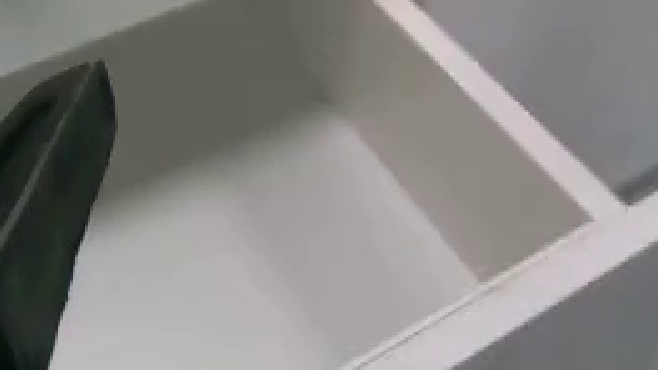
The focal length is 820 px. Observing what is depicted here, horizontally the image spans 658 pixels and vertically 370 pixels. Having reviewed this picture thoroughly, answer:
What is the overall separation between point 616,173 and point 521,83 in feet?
1.065

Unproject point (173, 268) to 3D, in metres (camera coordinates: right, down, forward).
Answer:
(-0.092, 0.049, 0.504)

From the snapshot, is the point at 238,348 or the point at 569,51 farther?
the point at 569,51

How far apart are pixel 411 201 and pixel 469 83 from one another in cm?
13.4

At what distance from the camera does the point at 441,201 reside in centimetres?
48.7

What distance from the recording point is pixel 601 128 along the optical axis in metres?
0.770

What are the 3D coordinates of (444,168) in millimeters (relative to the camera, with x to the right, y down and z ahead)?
(64, -10, 465)

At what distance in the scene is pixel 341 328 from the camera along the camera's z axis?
1.570 feet

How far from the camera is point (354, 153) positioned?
55.4 cm

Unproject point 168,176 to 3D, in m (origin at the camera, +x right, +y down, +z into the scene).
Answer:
(-0.104, -0.006, 0.543)

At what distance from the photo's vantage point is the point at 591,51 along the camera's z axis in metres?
0.652

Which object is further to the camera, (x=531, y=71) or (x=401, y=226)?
(x=531, y=71)

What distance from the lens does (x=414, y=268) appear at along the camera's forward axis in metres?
0.502

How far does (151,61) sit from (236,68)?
6.2cm

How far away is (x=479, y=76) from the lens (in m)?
0.412

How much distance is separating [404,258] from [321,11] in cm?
16.2

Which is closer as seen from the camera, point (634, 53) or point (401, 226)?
point (401, 226)

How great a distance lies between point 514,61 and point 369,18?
0.548 feet

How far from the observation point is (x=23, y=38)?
1.164ft

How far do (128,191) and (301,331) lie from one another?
0.150m

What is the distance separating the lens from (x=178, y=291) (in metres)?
0.493
